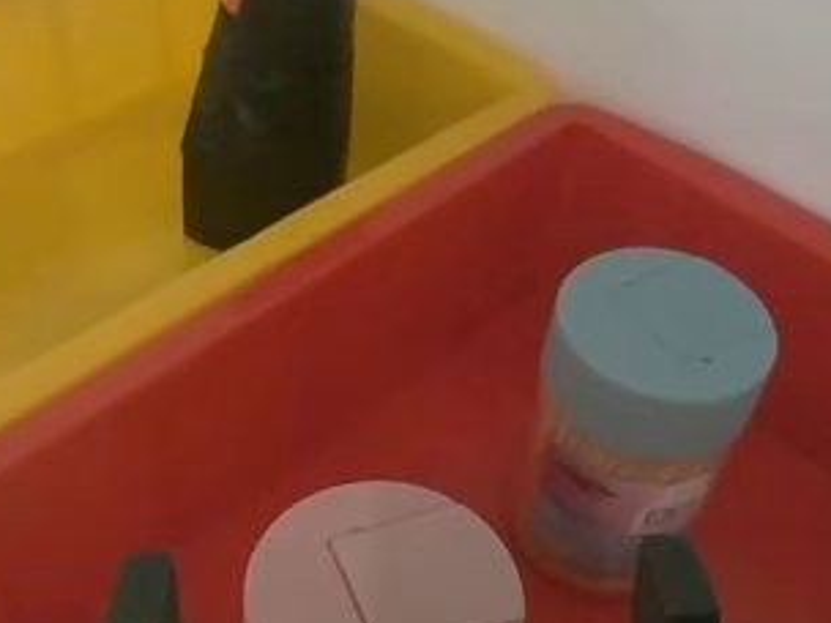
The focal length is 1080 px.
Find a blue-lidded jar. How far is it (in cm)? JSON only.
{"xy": [660, 362], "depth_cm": 22.6}
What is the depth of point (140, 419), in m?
0.237
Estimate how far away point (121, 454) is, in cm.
23.8
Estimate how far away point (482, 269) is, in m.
0.316
